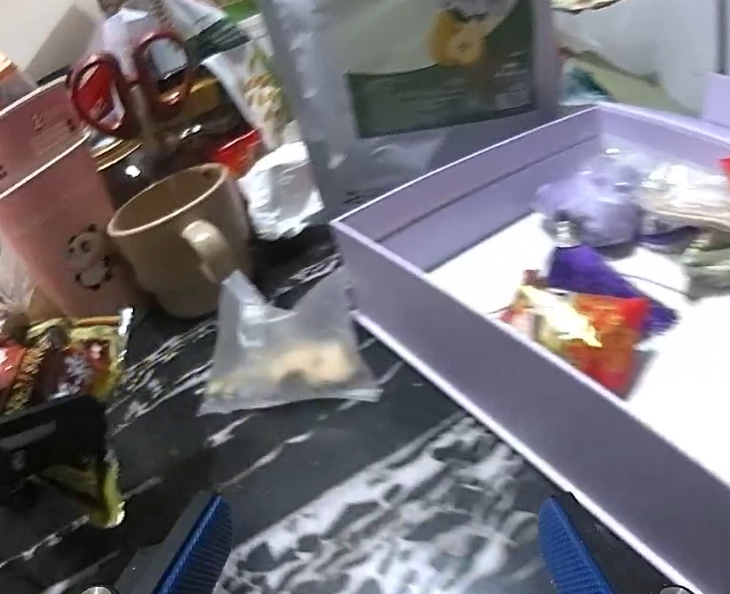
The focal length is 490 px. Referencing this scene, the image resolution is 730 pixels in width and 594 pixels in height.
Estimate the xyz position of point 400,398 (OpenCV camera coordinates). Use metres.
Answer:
(0.016, 0.045, 0.216)

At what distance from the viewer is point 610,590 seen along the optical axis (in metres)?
0.070

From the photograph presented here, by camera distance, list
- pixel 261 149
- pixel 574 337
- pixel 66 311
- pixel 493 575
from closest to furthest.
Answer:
pixel 493 575, pixel 574 337, pixel 66 311, pixel 261 149

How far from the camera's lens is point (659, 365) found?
0.618ft

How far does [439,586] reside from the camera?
0.473ft

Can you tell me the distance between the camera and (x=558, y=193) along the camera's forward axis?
0.869 ft

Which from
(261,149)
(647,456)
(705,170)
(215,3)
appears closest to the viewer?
(647,456)

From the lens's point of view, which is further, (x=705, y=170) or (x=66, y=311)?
(x=66, y=311)

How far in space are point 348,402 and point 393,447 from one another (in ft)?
0.117

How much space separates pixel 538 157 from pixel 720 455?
207 millimetres

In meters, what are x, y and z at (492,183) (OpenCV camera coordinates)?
(0.073, -0.068, 0.277)

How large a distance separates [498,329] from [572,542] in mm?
76

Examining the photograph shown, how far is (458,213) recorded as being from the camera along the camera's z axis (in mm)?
272

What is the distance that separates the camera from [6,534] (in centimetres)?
19.9

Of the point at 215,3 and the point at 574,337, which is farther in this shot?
the point at 215,3

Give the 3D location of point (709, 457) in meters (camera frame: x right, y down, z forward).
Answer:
(0.132, 0.057, 0.148)

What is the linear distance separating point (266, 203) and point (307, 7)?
130 mm

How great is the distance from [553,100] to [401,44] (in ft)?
0.401

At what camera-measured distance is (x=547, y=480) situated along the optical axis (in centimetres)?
16.6

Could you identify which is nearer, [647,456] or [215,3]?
[647,456]

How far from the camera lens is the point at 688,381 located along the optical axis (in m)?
0.177

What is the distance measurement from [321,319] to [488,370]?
0.081m

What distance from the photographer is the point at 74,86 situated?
0.764 feet
